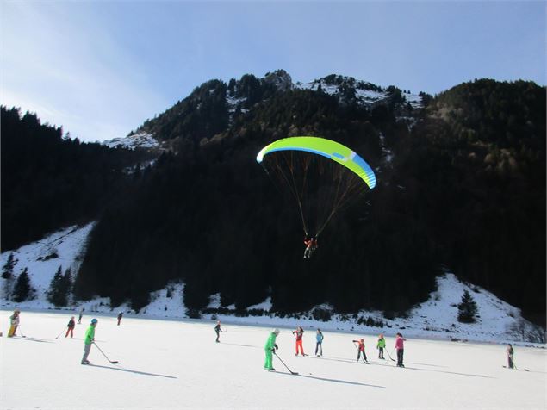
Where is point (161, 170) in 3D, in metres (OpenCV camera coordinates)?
(-25.46, -7.74, 77.75)

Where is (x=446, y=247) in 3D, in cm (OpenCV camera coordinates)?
(2674, 659, 5281)

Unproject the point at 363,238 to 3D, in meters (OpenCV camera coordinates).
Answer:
(13.98, 5.18, 53.38)

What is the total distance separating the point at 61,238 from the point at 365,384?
76239mm

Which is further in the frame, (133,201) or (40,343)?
(133,201)

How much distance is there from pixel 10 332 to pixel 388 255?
4513 cm

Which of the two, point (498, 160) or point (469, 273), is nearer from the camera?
point (469, 273)

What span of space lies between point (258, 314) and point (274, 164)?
106 ft

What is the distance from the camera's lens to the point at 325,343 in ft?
64.3

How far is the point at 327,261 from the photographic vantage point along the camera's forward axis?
165 ft

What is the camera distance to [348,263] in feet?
161

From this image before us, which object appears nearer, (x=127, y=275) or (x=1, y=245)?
(x=127, y=275)

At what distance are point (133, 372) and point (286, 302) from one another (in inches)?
1468

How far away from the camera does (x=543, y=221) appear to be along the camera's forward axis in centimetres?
5303

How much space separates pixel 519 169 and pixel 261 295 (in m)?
48.9

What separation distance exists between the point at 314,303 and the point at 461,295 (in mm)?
18426

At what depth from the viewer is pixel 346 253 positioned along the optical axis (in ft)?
167

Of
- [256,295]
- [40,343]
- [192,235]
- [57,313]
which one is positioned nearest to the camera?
[40,343]

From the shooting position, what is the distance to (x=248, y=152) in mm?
78375

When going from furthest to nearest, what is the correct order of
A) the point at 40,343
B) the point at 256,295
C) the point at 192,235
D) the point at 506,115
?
the point at 506,115 > the point at 192,235 > the point at 256,295 > the point at 40,343

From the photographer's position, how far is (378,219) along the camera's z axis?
57500mm

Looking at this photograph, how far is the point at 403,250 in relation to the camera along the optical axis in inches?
2005

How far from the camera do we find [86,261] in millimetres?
57188
